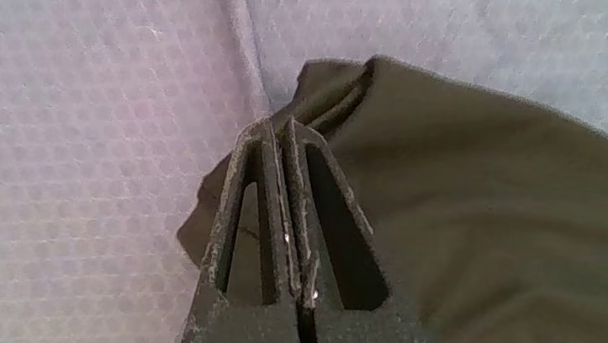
In the actual world, point 523,247 is how far from point 362,34?
Options: 10.1 cm | 15.6 cm
10.1 cm
Between point 146,98 and point 587,334, how far is it?
Options: 11.8 cm | 17.3 cm
17.3 cm
Compare the depth of point 362,34 and point 523,247. Which is farther?
Options: point 523,247 | point 362,34
point 362,34
what is distance of point 145,163 to the camera
Options: 20.7 cm | 6.9 cm | 4.0 cm | 12.0 cm
20.7 cm
What is the depth value of point 563,305?
Options: 9.2 cm | 4.6 cm | 2.3 cm | 18.3 cm
18.3 cm
If I'm looking through this camera, how far away is point 587,334?
Options: 18.4 cm | 38.3 cm
18.4 cm
